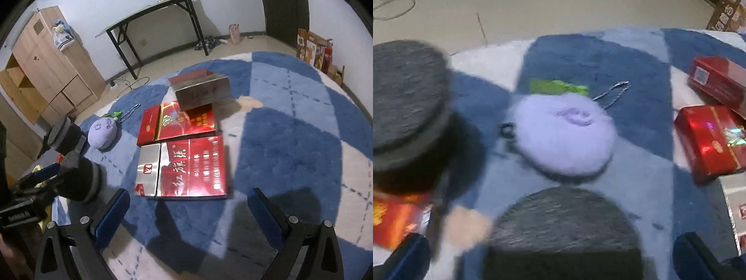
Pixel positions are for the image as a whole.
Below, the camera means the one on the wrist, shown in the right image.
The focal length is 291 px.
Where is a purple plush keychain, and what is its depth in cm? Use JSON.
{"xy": [564, 136], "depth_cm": 16.4}
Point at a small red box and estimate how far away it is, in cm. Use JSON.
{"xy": [379, 218], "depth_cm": 13.0}
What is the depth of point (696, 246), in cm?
8.8
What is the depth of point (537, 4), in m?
1.130
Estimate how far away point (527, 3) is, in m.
1.125
